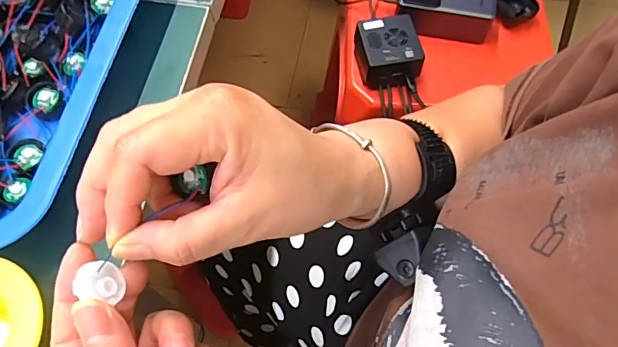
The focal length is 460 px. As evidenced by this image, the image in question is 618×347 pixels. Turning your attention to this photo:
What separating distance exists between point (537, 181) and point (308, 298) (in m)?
0.291

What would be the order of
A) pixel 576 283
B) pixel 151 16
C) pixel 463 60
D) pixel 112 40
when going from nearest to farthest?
pixel 576 283 → pixel 112 40 → pixel 151 16 → pixel 463 60

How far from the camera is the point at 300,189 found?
21.3 cm

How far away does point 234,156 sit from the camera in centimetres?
19.8

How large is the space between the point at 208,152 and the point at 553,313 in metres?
0.152

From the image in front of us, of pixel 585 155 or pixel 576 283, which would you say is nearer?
pixel 576 283

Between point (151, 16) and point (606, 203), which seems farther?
point (151, 16)

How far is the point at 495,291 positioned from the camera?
0.639 ft

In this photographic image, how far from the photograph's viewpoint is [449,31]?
25.95 inches

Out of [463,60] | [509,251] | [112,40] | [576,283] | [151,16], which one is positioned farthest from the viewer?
[463,60]

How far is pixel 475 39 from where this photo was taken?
0.664 m

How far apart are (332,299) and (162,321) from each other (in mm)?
253

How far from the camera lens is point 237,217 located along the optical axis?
20.2cm

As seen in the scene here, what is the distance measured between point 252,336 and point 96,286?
487 mm

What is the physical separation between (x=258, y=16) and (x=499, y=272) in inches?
48.54

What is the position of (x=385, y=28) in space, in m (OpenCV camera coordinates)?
(0.099, -0.186, 0.615)

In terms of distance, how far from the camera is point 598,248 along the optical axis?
6.87 inches

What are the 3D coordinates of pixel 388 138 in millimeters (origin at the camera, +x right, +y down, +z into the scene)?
(45, -19, 266)

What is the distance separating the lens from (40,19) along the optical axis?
310 millimetres

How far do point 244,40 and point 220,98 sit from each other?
1133 millimetres

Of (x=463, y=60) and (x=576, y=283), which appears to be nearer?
(x=576, y=283)

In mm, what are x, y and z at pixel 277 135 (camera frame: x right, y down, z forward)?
(-14, -16, 206)

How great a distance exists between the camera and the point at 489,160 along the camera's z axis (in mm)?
245
